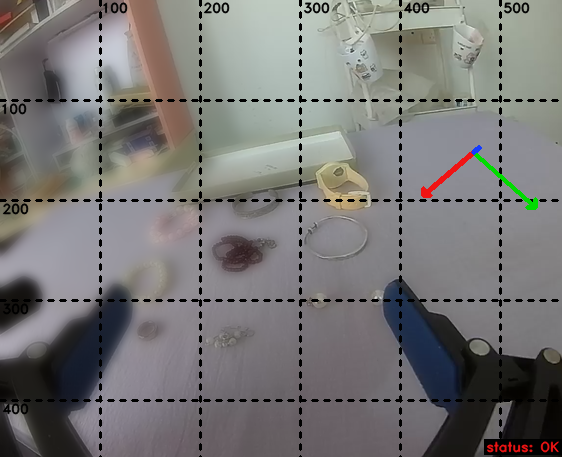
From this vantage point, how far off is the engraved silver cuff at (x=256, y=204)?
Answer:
0.429 metres
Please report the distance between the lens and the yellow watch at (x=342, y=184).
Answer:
0.423 metres
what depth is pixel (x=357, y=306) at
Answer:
0.245 metres
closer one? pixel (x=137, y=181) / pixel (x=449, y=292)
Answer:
pixel (x=449, y=292)
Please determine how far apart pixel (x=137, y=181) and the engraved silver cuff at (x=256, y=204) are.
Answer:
0.414 metres
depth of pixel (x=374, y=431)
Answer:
0.154 metres
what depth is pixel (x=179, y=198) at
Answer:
0.463 metres
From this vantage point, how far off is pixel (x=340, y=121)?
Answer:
1.050 metres
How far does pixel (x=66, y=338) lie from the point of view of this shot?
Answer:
0.067 metres
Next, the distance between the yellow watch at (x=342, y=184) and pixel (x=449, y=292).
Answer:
0.235 metres
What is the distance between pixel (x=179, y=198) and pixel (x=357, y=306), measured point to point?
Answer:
0.334 metres
